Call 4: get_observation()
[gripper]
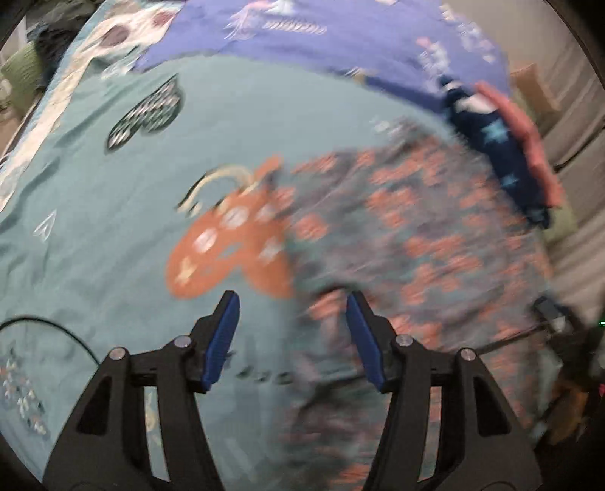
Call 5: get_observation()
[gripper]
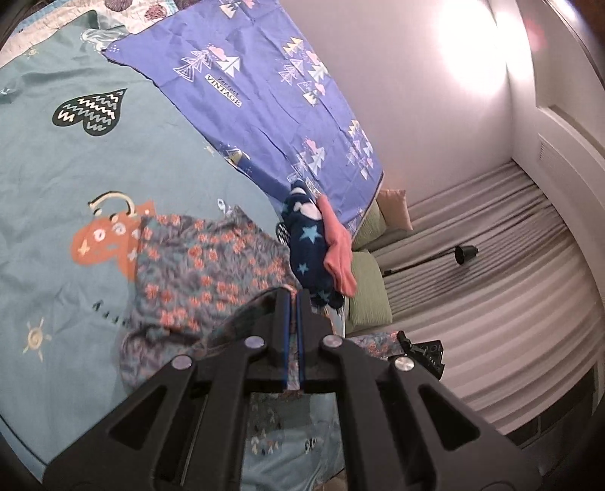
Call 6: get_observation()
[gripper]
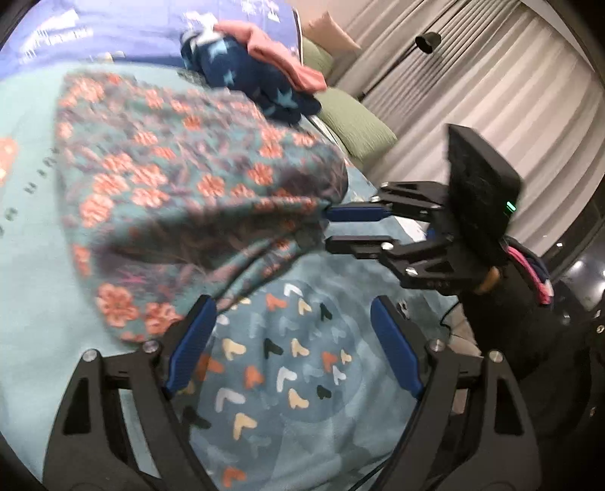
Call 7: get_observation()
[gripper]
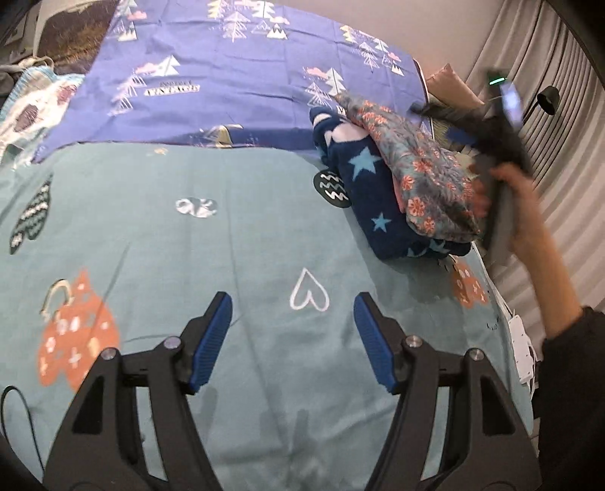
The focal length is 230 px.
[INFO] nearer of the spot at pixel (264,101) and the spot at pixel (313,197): The spot at pixel (313,197)
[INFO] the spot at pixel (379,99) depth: 85cm
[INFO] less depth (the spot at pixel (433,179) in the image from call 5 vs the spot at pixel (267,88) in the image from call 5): The spot at pixel (267,88) in the image from call 5
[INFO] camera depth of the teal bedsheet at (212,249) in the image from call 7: 23cm
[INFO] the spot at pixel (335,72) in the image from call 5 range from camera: 109cm
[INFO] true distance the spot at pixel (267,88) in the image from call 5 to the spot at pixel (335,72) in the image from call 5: 54cm
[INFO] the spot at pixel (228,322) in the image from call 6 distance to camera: 13cm
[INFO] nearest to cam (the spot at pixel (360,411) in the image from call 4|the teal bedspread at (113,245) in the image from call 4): The spot at pixel (360,411) in the image from call 4
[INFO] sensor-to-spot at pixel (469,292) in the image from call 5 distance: 131cm
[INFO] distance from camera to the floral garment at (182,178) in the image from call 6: 13cm
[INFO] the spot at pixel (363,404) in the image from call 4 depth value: 12cm
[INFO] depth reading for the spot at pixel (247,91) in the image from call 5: 78cm
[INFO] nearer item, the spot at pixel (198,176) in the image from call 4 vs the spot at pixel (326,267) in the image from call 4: The spot at pixel (326,267) in the image from call 4
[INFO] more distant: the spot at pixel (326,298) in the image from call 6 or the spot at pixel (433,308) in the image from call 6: The spot at pixel (433,308) in the image from call 6
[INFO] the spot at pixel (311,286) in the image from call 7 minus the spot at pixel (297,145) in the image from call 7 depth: -34cm
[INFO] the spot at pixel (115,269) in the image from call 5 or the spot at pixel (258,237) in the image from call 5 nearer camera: The spot at pixel (115,269) in the image from call 5
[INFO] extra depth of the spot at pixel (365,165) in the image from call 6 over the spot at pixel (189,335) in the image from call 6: 143cm
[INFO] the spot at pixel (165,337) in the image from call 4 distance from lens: 16cm
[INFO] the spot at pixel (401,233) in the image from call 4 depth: 18cm
